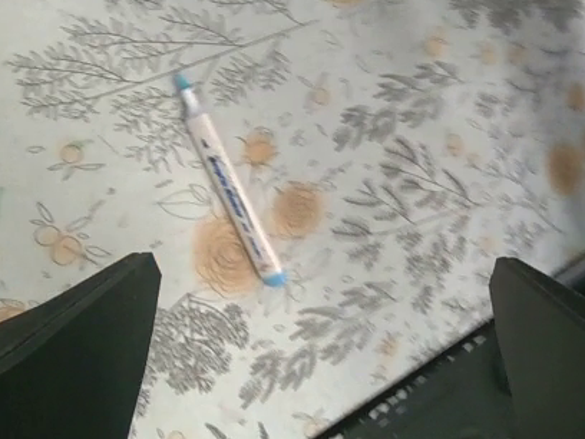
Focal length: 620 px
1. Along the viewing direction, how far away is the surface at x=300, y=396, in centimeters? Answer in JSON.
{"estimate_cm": 32.8}
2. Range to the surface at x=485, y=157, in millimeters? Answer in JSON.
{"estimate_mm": 393}
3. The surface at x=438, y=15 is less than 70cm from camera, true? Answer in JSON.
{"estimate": true}
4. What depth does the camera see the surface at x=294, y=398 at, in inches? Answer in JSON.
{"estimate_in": 12.9}
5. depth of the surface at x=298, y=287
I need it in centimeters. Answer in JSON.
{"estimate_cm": 32.8}
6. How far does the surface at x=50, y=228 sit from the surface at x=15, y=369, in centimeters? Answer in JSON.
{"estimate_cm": 19.6}
